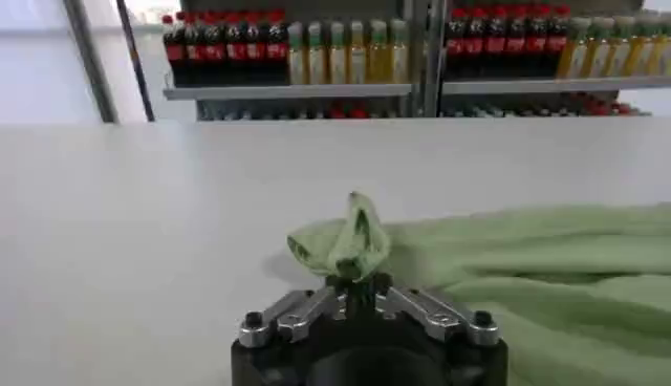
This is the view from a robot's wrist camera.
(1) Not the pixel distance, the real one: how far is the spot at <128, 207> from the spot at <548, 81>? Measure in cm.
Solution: 137.6 centimetres
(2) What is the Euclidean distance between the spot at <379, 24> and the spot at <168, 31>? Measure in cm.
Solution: 72.2 centimetres
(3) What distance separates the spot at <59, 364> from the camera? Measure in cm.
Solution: 18.3 centimetres
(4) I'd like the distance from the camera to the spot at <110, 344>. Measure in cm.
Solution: 19.4 centimetres
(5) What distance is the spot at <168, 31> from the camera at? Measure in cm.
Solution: 117.5 centimetres
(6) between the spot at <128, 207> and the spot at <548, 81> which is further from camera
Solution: the spot at <548, 81>
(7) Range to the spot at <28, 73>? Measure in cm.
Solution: 178.7 centimetres
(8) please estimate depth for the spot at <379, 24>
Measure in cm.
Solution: 118.5 centimetres
